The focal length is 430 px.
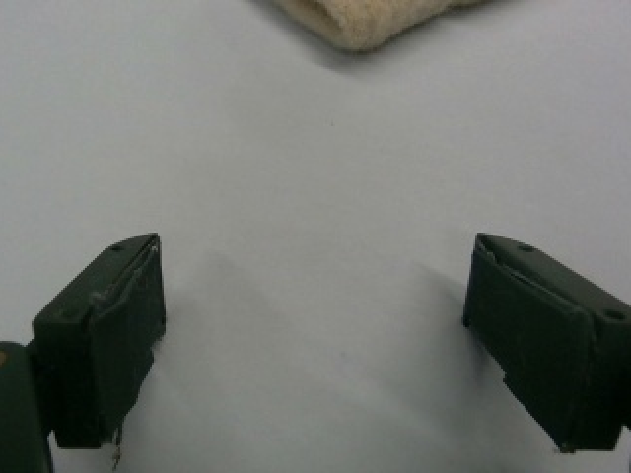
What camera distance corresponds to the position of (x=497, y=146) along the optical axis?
140 mm

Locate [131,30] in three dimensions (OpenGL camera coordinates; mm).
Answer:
(-70, 78, -156)

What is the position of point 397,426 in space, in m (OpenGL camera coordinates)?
(0.019, -0.044, -0.100)

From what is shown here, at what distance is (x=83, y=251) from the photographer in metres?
0.11

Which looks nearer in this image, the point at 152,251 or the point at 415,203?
the point at 152,251

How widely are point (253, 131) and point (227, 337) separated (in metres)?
0.07

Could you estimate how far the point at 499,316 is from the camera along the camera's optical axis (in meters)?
0.08

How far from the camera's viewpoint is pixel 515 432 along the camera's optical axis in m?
0.10

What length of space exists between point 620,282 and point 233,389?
0.346ft

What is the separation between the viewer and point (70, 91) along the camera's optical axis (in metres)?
0.14

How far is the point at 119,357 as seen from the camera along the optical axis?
6.7 cm

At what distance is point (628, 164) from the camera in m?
0.14

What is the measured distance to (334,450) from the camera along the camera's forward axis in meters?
0.10

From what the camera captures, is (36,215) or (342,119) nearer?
(36,215)

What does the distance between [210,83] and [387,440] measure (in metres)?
0.12

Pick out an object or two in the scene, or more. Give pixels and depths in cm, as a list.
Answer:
- cream glove (365,22): 13.9 cm

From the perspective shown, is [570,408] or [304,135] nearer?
[570,408]

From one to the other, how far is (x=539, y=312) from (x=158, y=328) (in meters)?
0.08
